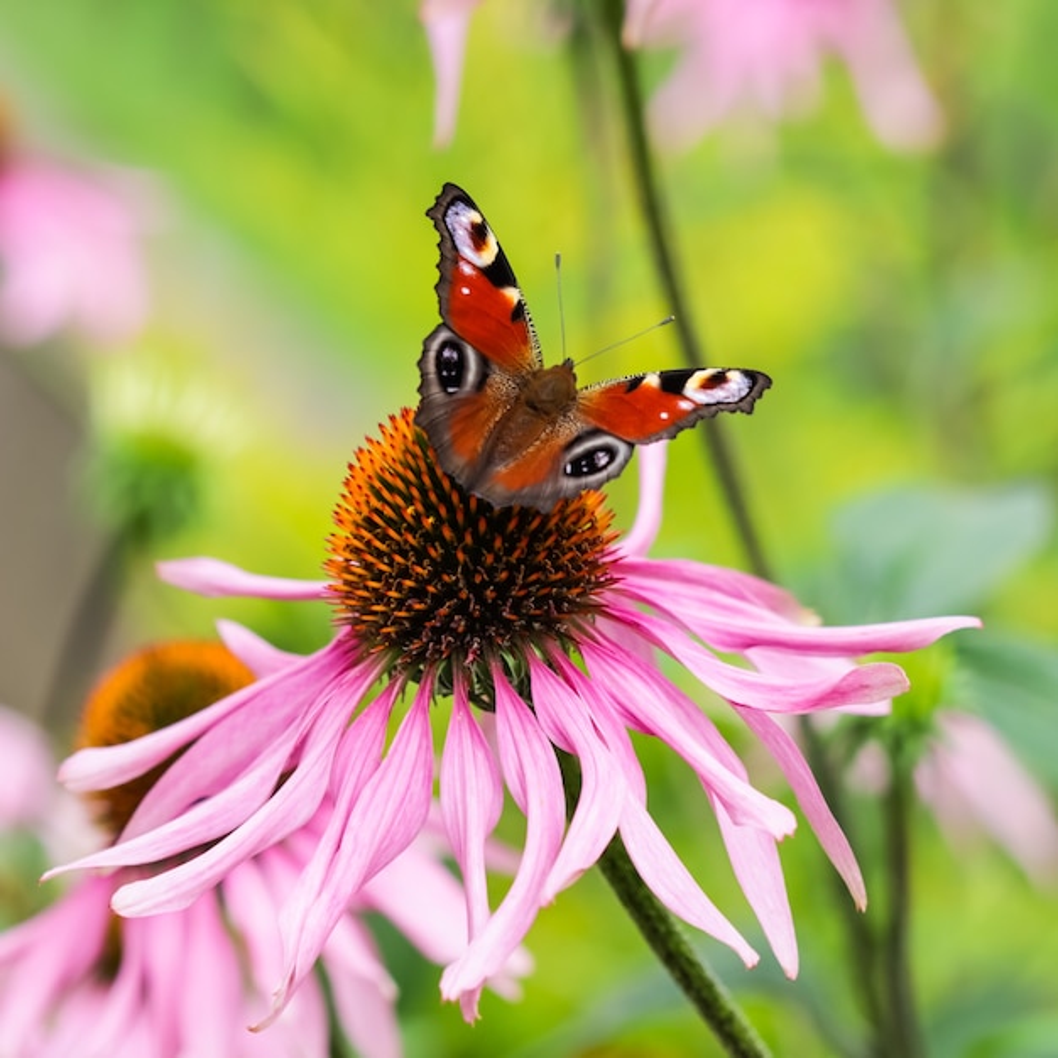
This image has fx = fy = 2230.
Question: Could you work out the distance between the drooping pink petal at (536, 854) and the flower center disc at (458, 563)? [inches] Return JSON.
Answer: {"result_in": 2.0}

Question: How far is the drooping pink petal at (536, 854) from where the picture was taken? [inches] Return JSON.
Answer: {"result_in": 9.1}

